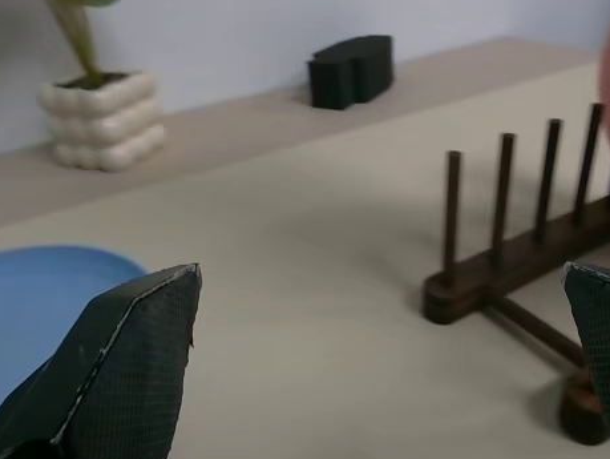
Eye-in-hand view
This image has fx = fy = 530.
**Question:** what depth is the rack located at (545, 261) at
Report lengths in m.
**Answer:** 0.306 meters

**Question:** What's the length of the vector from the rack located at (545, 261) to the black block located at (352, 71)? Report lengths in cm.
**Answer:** 37.9 centimeters

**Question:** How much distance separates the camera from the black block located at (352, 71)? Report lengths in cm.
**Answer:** 61.3 centimeters

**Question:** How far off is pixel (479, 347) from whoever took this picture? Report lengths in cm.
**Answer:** 26.2 centimeters

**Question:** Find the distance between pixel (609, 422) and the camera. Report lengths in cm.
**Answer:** 8.5 centimeters

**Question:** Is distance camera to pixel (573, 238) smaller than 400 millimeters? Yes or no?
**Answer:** yes

